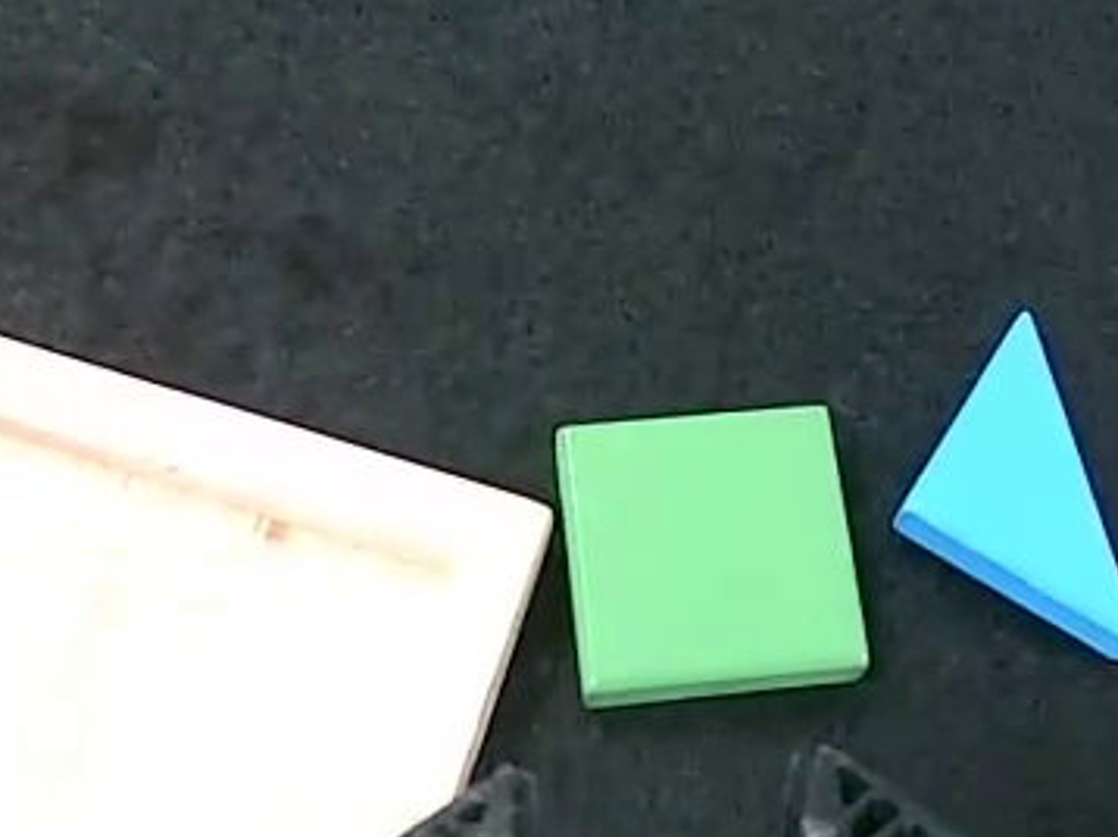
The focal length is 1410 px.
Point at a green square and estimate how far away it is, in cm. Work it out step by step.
Position in the image: (710, 538)
Opposite edges: (568, 568), (848, 539)
Apparent size = √((848 − 568)² + (568 − 539)²) = 281 px
Actual size ≈ 3.5 cm
Distance = focal length × actual size ÷ apparent size = 1410 × 3.5 ÷ 281 = 17.6 cm
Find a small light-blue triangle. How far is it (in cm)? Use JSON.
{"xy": [1000, 501], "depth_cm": 18.1}
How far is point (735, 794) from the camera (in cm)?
17.6
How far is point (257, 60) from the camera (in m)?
0.204
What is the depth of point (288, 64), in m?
0.204
